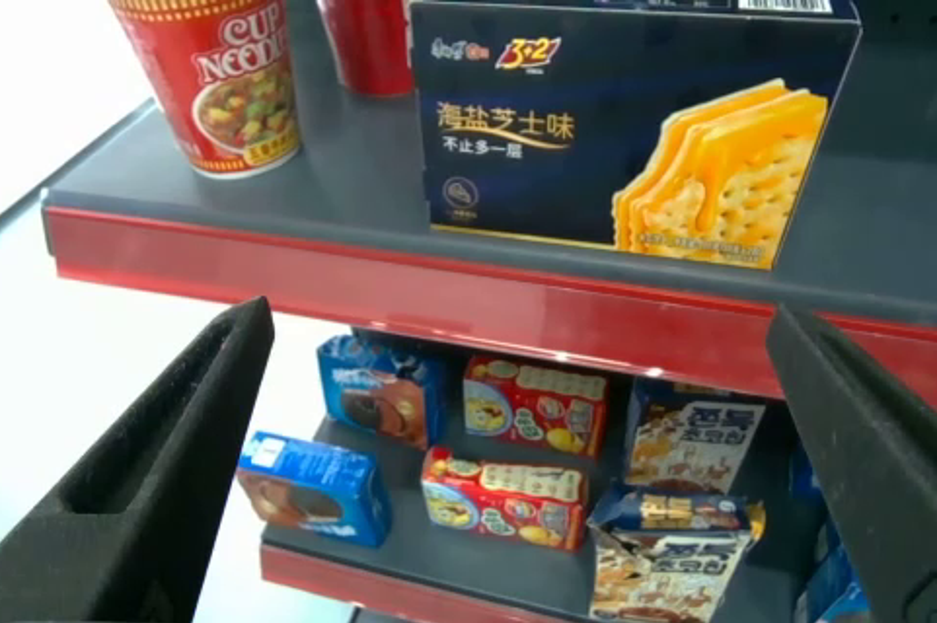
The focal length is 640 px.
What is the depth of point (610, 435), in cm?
66.5
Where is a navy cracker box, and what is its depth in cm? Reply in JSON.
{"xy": [628, 115], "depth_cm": 24.5}
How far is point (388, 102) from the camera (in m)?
0.391
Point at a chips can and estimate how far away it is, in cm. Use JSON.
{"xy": [207, 41], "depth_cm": 29.0}
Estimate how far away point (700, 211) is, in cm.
26.3
